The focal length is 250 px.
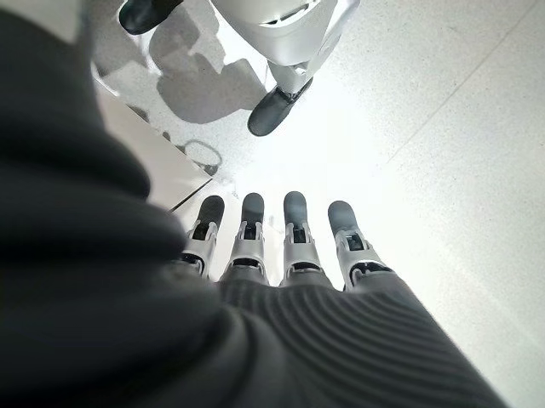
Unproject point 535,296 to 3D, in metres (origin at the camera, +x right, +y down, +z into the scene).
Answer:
(0.722, 0.234, 0.618)

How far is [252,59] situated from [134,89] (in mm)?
248

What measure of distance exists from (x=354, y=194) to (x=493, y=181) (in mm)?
313

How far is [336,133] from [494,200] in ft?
1.310

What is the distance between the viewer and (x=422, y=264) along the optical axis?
0.600 m

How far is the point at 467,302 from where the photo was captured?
620mm

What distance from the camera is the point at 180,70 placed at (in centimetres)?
51.4

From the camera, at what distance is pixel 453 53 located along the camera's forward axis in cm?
50.6

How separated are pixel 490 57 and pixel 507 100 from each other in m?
0.099

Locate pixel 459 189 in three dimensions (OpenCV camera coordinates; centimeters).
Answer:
(46.8, -3.5, 56.6)

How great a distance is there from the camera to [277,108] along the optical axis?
49.2 centimetres

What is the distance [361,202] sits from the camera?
57.1 centimetres

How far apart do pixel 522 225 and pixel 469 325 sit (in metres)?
0.277

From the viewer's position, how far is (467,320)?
629 mm

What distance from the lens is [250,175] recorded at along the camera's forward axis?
55.3 centimetres

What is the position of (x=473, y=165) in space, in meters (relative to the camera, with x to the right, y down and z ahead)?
(0.489, -0.087, 0.554)

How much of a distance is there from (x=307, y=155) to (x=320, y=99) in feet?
0.377

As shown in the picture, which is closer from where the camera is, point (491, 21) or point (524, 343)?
point (491, 21)

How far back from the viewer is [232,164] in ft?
1.798
